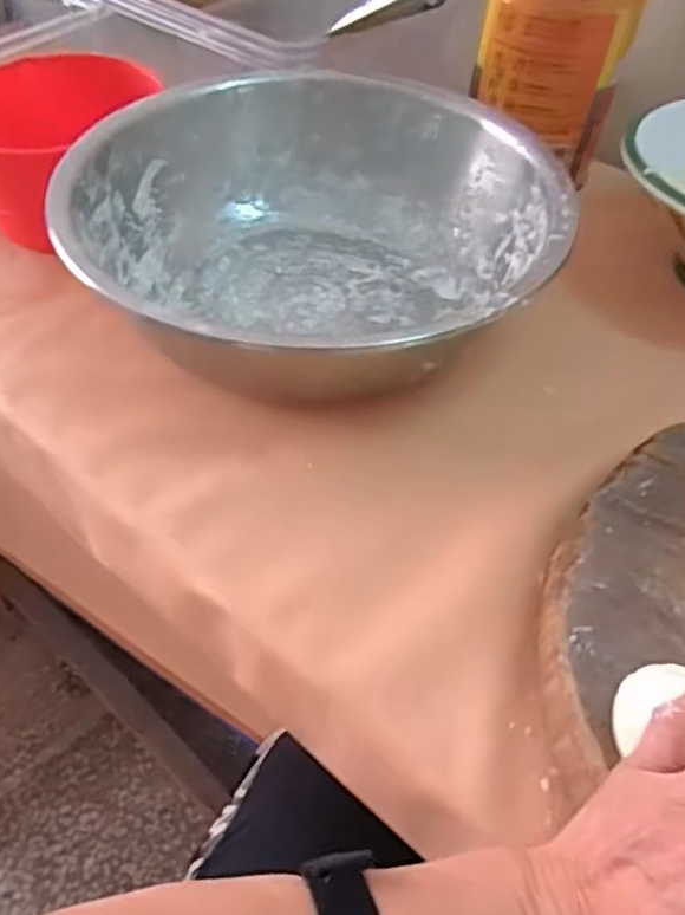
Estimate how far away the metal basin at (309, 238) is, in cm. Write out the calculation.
Opposite edges: (46, 222), (579, 222)
Actual span ≈ 39.0 cm
Apparent span = 579 - 46 = 533 px
Focal length ≈ 740 px
Depth = focal length * actual span / apparent span = 740 * 39.0 / 533 = 54.1 cm
